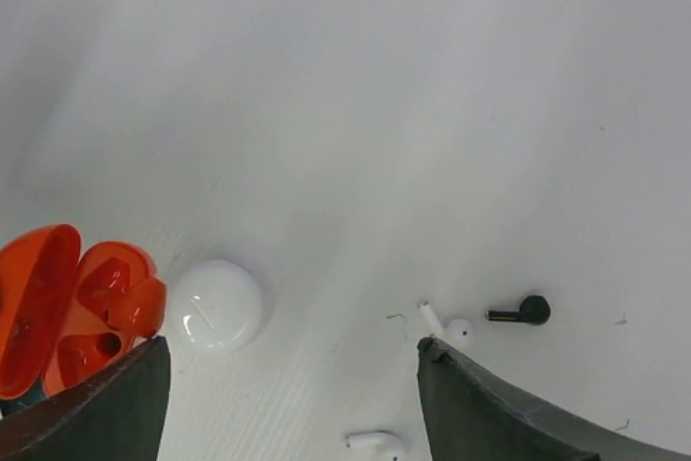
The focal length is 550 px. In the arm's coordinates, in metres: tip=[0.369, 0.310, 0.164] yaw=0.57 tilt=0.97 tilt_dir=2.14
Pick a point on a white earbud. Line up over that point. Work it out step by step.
White earbud: at (391, 447)
Going straight down, the gripper lands at: (294, 341)
Gap right in the picture ≈ 0.051 m
Gap up in the picture ≈ -0.056 m
Picture right, in the arm's axes = (cos(yaw), sin(yaw)) = (cos(0.57), sin(0.57)) = (0.842, 0.540)
Picture up, in the arm's axes = (-sin(yaw), cos(yaw)) = (-0.540, 0.842)
Move = gap right × picture right + gap up × picture up = 0.051 × (0.842, 0.540) + (-0.056) × (-0.540, 0.842) = (0.073, -0.020) m
Target = tip + move = (0.369, 0.310) + (0.073, -0.020) = (0.442, 0.290) m
Distance to move = √(0.073² + (-0.020)²) = 0.076 m
Lined up before the move (within 0.02 m)? 0.076 ≥ 0.02, so no
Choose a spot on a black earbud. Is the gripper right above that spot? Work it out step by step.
Black earbud: at (532, 312)
Going straight down, the gripper lands at: (294, 341)
Gap right in the picture ≈ 0.125 m
Gap up in the picture ≈ 0.016 m
Picture right, in the arm's axes = (cos(yaw), sin(yaw)) = (cos(0.57), sin(0.57)) = (0.842, 0.540)
Picture up, in the arm's axes = (-sin(yaw), cos(yaw)) = (-0.540, 0.842)
Move = gap right × picture right + gap up × picture up = 0.125 × (0.842, 0.540) + 0.016 × (-0.540, 0.842) = (0.097, 0.081) m
Target = tip + move = (0.369, 0.310) + (0.097, 0.081) = (0.466, 0.391) m
Distance to move = √(0.097² + 0.081²) = 0.126 m
Lined up (within 0.02 m)? 0.126 ≥ 0.02, so no
